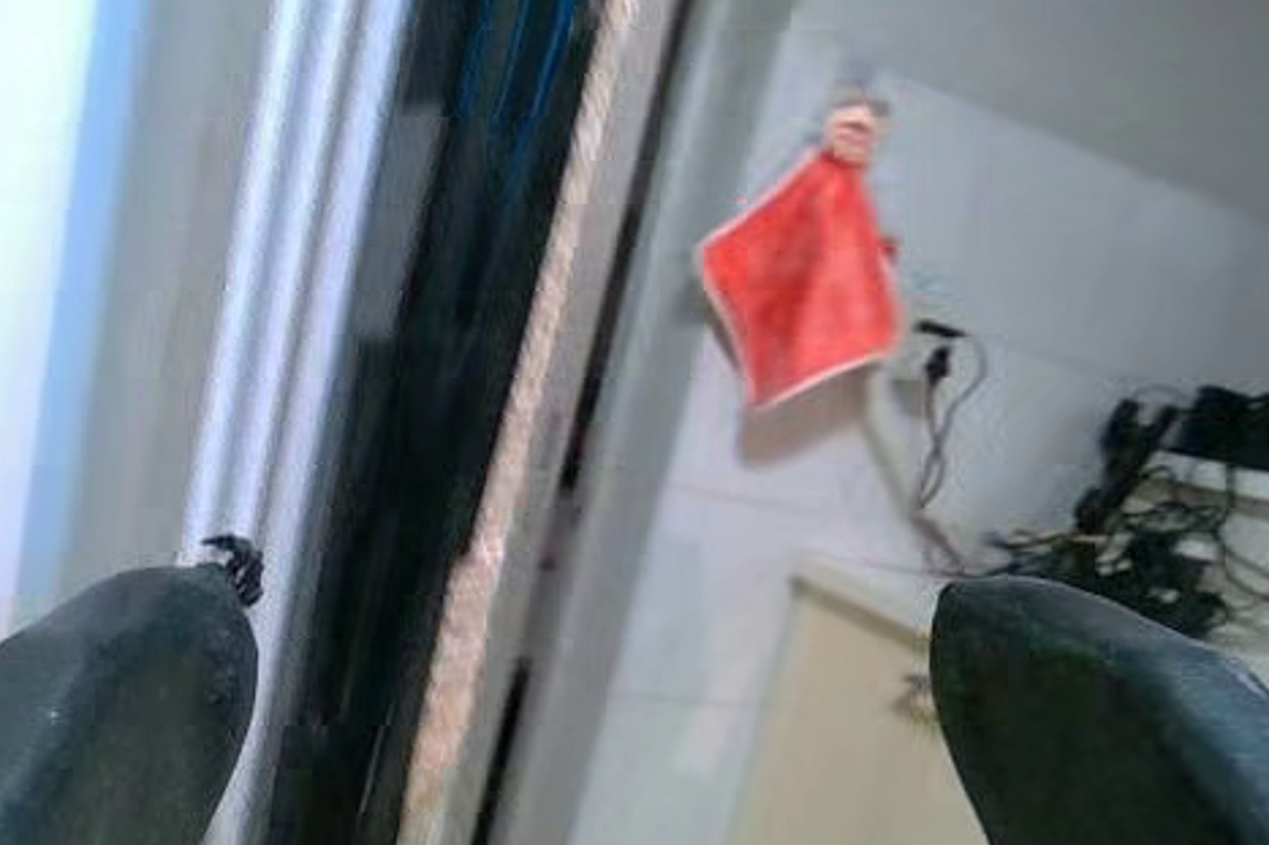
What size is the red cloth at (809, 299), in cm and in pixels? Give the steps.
True size ≈ 16.5 cm
Edges: (769, 195), (839, 374)
Apparent size = √((839 − 769)² + (374 − 195)²) = 192 px
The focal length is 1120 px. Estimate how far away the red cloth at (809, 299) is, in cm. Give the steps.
Depth = focal length × true size / apparent size = 1120 × 16.5 / 192 = 96.2 cm
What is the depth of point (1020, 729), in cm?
8.8
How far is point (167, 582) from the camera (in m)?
0.089
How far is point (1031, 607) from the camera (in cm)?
8.9
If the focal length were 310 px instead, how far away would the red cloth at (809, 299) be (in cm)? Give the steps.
Depth = focal length × true size / apparent size = 310 × 16.5 / 192 = 26.6 cm
